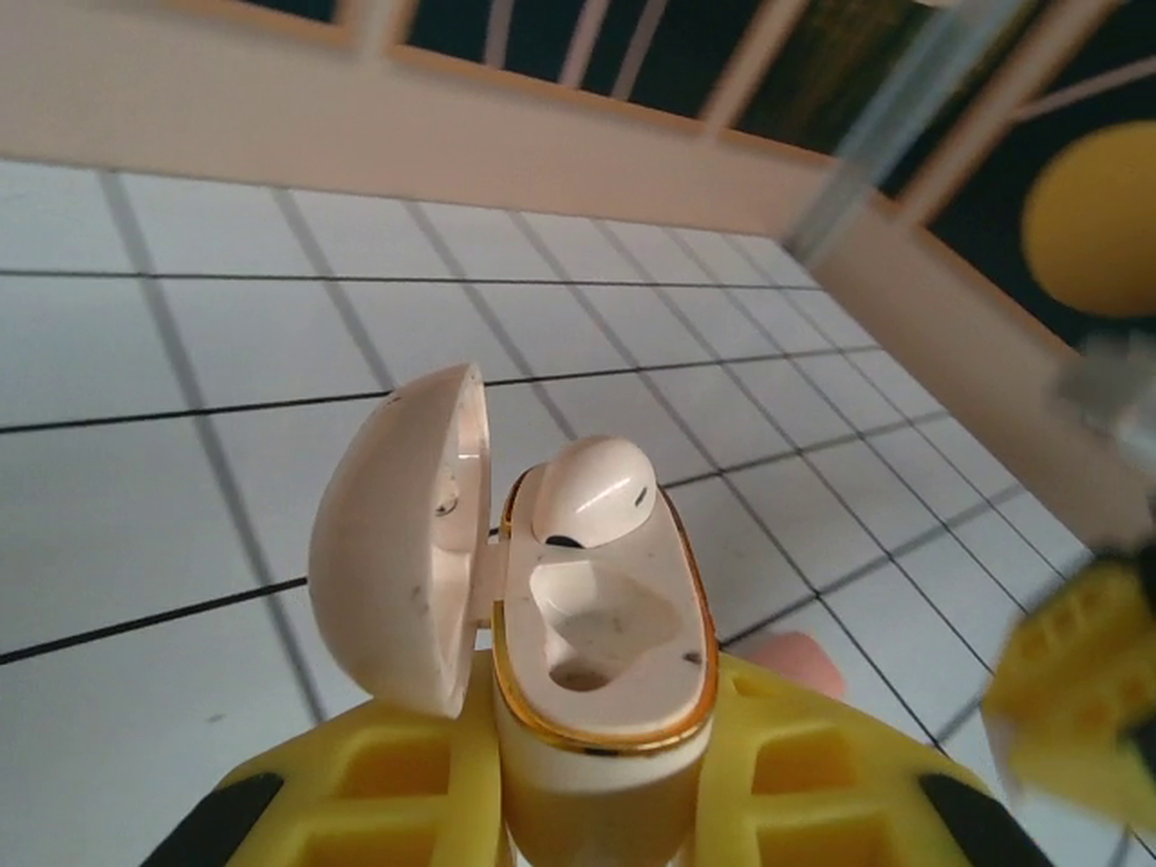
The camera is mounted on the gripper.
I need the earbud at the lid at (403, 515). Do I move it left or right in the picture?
Left
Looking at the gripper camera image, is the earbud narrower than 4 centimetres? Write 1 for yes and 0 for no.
1
